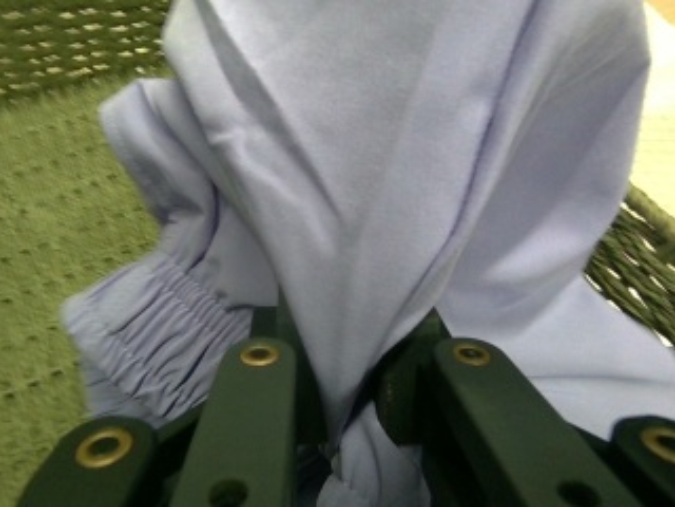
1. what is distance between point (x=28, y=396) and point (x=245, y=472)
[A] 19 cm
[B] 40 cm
A
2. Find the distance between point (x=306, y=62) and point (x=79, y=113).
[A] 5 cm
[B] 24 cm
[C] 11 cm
B
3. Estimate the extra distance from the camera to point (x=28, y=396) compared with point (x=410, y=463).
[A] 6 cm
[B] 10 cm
B
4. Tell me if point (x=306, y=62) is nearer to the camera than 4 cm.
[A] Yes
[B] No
B
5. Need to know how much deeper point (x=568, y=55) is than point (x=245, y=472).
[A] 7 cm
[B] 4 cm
B
